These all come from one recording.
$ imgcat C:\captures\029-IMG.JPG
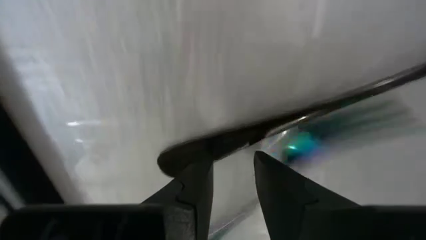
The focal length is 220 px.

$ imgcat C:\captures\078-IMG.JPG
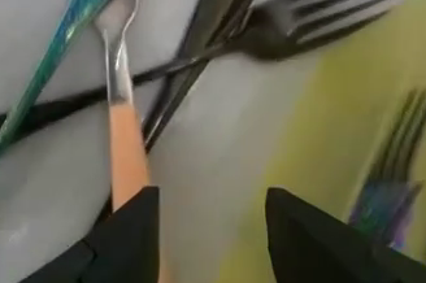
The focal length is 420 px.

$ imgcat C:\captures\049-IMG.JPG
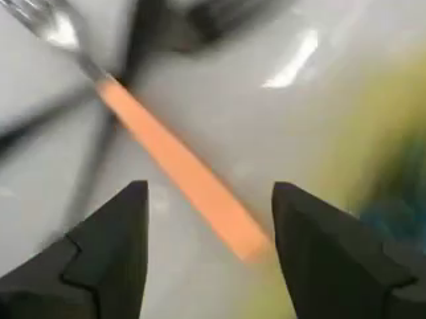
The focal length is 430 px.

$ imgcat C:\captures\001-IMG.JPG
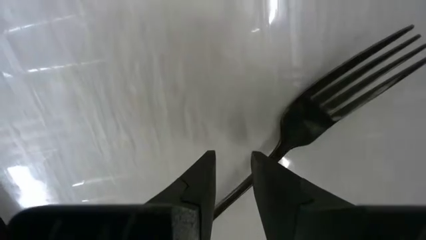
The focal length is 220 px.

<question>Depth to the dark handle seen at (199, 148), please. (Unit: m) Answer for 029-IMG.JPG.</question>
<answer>0.108m.</answer>
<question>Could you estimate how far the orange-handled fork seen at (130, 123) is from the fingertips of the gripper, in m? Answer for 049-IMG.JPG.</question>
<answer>0.110m.</answer>
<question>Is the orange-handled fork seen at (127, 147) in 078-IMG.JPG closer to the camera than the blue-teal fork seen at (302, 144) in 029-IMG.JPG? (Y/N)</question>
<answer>N.</answer>
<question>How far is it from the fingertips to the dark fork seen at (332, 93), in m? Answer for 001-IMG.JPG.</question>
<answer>0.059m.</answer>
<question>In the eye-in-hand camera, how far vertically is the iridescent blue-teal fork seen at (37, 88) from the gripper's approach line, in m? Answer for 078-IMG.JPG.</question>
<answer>0.017m up.</answer>
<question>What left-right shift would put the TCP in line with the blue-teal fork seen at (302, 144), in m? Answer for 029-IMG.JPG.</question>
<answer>0.033m right.</answer>
